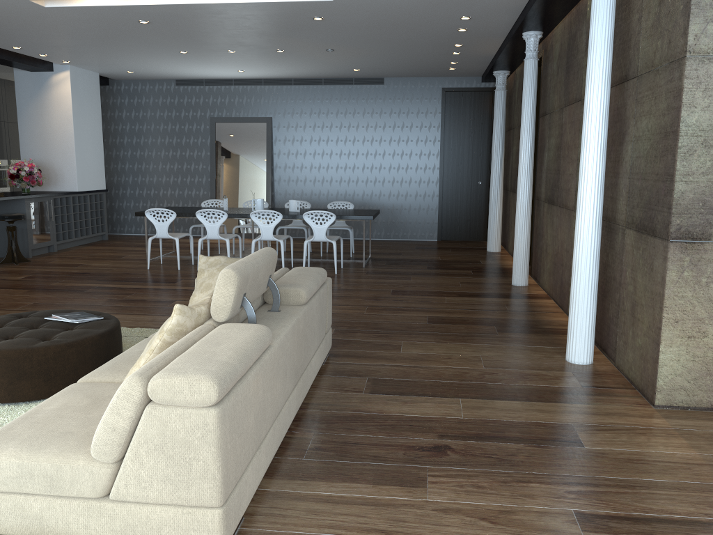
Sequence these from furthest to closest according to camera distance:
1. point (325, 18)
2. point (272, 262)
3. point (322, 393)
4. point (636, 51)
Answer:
point (325, 18) → point (636, 51) → point (322, 393) → point (272, 262)

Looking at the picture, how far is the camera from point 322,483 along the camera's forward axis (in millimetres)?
2776

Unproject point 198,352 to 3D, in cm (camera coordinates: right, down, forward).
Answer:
(-61, 33, 237)

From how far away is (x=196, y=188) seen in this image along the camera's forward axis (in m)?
12.1

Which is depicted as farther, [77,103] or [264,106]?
[264,106]

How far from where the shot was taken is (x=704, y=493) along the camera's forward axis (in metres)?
2.71

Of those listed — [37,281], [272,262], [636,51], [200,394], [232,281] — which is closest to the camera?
[200,394]

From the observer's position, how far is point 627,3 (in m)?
4.36

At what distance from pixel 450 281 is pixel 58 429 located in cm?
577

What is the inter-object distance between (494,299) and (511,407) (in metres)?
3.06

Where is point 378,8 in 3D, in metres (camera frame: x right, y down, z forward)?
(0.22, -2.65, 6.31)

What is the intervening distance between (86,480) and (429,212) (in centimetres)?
989

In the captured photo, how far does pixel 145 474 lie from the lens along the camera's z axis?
218 cm

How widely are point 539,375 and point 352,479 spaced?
6.27 feet

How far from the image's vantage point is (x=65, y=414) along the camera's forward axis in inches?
100

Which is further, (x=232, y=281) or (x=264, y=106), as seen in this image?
(x=264, y=106)

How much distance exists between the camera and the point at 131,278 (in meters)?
7.66

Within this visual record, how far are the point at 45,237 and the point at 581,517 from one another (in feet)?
30.5

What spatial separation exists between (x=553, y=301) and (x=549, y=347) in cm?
177

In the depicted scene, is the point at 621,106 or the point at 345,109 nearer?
the point at 621,106

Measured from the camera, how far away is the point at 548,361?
4.55m

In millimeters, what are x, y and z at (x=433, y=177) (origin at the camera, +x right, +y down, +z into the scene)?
(1438, -1672, 11541)

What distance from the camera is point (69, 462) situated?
2201 millimetres
